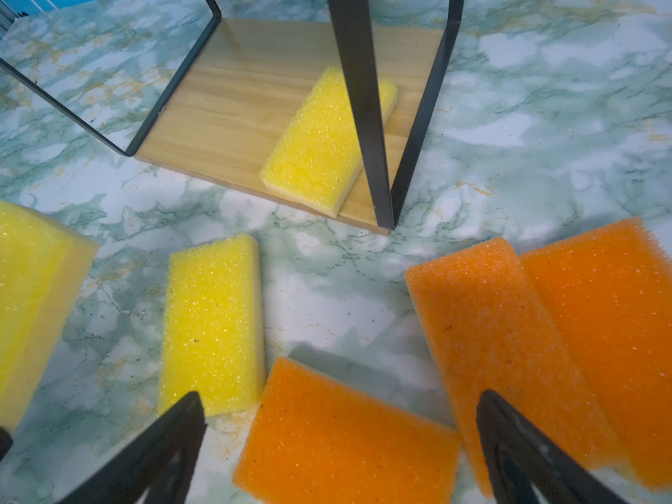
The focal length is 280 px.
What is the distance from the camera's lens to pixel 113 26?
424 mm

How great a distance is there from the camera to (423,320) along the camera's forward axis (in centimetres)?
17.3

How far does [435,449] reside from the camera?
15.2cm

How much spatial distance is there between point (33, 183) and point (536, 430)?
505 mm

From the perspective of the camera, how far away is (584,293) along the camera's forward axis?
0.157 meters

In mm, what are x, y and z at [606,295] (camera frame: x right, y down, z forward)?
(150, 22, 154)

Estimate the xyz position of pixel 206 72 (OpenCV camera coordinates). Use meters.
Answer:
(-0.147, -0.191, 0.317)

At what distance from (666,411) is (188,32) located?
55.2 centimetres

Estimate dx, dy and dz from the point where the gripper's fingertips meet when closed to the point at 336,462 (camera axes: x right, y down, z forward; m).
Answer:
(0.000, 0.063, 0.065)

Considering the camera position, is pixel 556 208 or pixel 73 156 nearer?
pixel 556 208

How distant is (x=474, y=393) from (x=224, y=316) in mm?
164

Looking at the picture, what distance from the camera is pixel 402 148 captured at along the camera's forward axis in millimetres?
225

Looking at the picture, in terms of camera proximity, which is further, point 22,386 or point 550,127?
point 550,127

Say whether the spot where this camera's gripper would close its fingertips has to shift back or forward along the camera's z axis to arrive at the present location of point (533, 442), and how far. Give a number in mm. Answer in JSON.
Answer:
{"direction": "back", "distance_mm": 27}

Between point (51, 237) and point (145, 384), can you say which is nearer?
point (51, 237)

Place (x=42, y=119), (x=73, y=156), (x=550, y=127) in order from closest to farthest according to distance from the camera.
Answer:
(x=550, y=127), (x=73, y=156), (x=42, y=119)

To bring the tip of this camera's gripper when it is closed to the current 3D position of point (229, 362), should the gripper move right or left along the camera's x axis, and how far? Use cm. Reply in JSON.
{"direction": "left", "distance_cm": 7.2}

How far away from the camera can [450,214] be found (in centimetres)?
21.0

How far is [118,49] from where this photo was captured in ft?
1.308

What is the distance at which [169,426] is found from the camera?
0.268ft

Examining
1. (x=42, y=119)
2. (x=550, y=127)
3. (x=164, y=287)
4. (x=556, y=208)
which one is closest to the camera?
(x=556, y=208)

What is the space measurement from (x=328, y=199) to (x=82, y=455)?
255mm

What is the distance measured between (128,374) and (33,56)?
544 millimetres

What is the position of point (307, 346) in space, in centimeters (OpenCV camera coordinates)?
(-2.0, 6.4, 20.4)

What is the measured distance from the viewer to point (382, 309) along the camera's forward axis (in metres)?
0.200

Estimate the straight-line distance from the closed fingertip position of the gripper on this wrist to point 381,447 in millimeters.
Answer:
86
